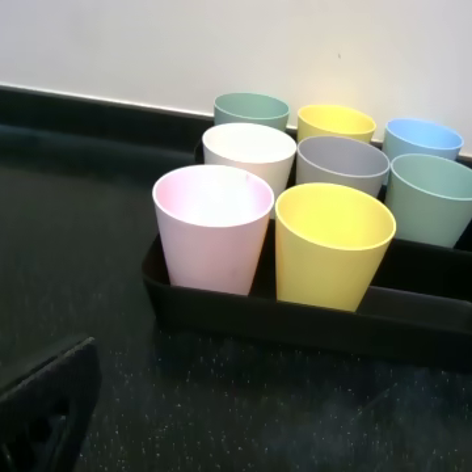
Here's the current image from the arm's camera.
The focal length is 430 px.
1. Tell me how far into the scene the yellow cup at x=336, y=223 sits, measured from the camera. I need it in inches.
11.8 in.
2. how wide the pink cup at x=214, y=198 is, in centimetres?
6.5 cm.
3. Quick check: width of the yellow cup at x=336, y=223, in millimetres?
66 mm.
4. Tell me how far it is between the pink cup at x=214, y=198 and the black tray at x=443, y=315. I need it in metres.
0.198 m.
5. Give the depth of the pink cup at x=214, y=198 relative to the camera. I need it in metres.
0.298 m.
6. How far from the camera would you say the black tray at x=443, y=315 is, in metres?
0.332 m.
